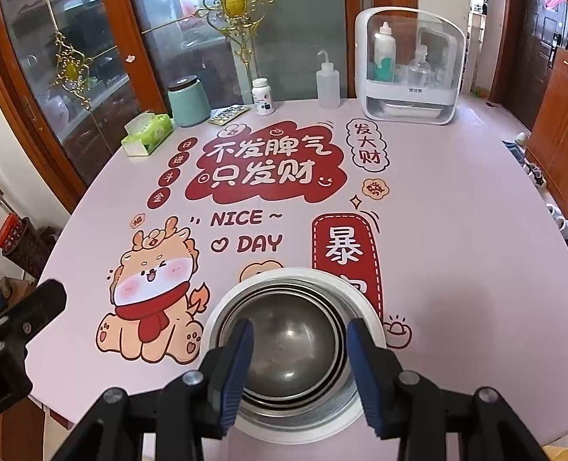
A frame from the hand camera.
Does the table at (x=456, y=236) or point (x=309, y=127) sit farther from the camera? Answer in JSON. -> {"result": "point (x=309, y=127)"}
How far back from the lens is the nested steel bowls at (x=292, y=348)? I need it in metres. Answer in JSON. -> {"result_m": 0.250}
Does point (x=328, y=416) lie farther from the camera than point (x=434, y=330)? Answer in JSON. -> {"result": false}
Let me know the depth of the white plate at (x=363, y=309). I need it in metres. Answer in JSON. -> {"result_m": 0.320}
